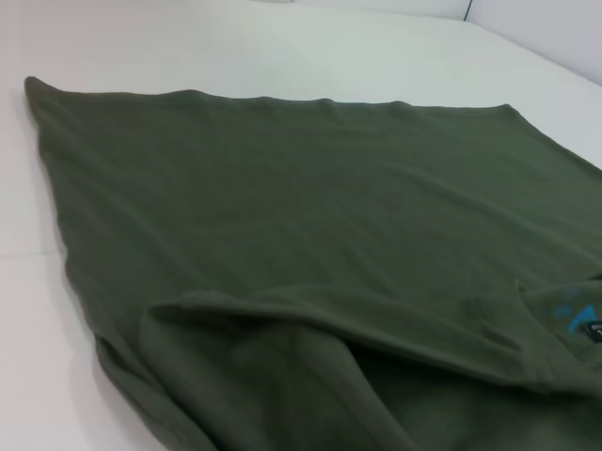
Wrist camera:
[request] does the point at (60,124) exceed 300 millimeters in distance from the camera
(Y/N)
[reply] Y
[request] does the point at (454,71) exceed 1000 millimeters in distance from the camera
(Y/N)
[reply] N
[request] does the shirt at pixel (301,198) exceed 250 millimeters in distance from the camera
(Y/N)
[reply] Y
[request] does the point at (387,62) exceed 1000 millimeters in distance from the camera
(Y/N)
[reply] N
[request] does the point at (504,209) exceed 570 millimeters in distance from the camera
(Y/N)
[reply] N
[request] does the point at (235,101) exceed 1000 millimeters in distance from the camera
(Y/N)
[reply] N
